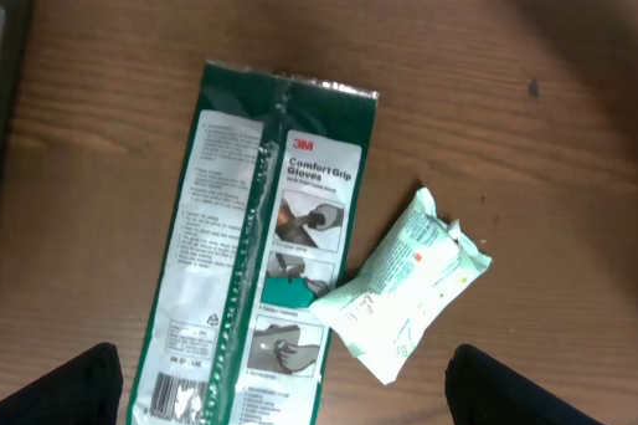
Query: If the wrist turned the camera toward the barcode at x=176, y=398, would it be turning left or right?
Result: left
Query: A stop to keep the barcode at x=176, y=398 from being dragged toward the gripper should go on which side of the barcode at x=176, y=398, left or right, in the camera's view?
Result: right
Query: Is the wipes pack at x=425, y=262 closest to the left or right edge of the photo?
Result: right
